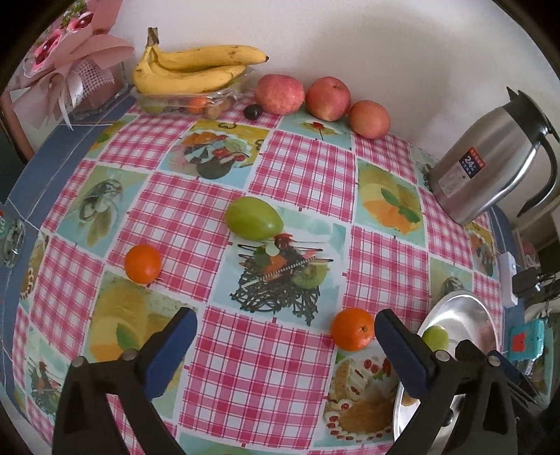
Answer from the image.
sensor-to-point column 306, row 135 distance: 28.3 centimetres.
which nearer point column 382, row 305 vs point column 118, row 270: Point column 118, row 270.
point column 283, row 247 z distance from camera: 21.0 centimetres.
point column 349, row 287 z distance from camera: 20.5 centimetres.
